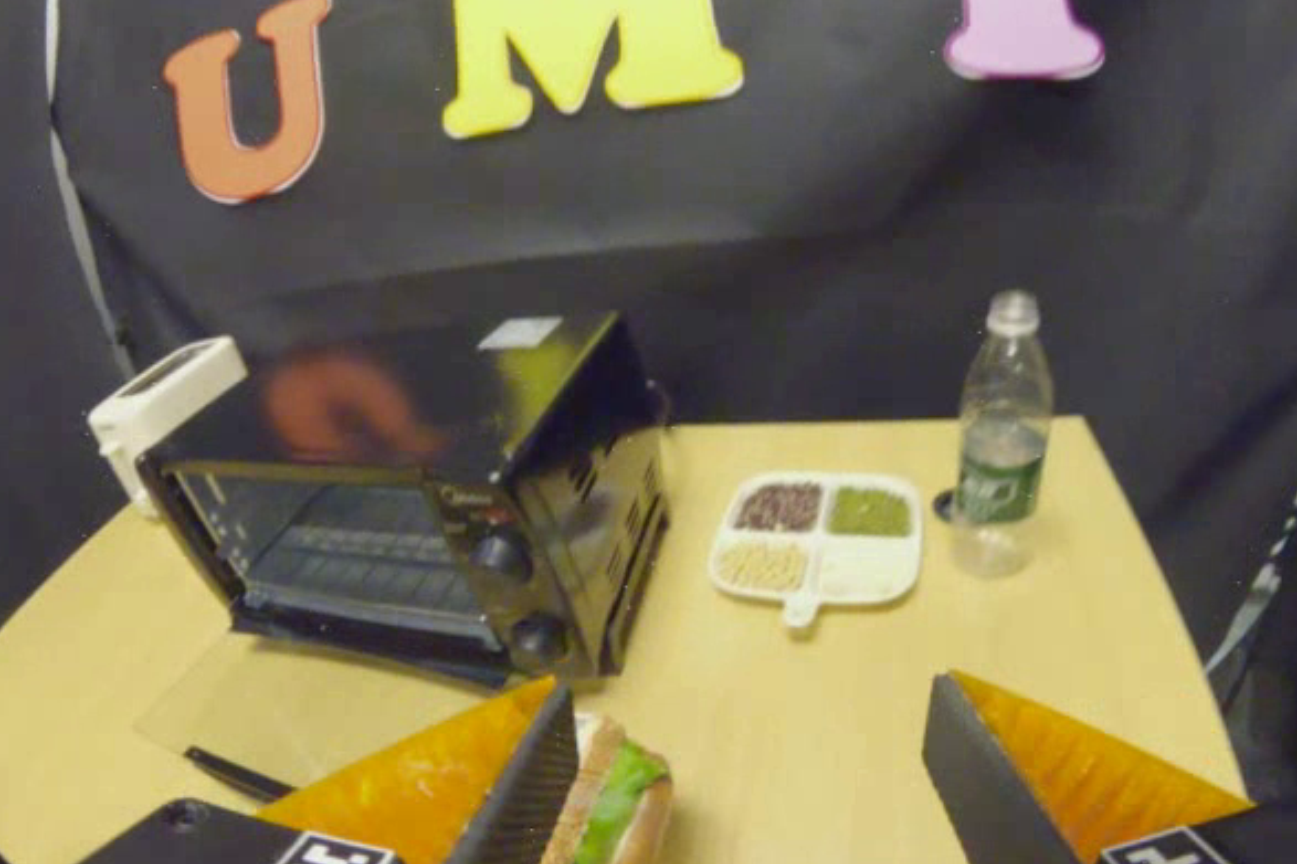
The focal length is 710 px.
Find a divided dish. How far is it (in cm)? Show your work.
Pixel: (823, 535)
Edge pixels: (712, 547), (922, 554)
Apparent size = √((922 − 712)² + (554 − 547)²) = 210 px
Real size ≈ 16.4 cm
Depth = focal length × real size ÷ apparent size = 710 × 16.4 ÷ 210 = 55.4 cm
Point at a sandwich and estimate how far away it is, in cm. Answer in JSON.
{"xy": [606, 829], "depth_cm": 24.4}
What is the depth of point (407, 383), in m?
0.496
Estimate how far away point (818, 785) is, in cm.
35.1
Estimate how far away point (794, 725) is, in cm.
39.7
